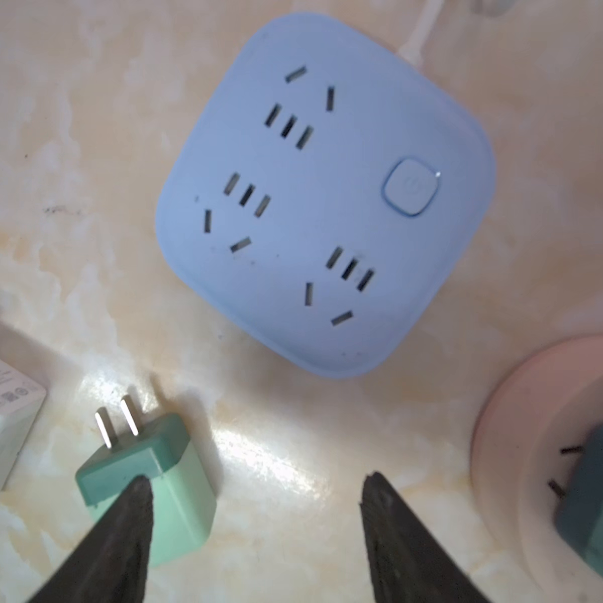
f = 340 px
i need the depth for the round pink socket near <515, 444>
12.2 centimetres
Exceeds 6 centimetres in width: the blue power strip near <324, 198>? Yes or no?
yes
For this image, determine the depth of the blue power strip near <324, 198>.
11.3 centimetres
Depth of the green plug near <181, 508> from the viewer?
12.7 centimetres
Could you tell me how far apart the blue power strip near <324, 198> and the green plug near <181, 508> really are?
11.8 centimetres
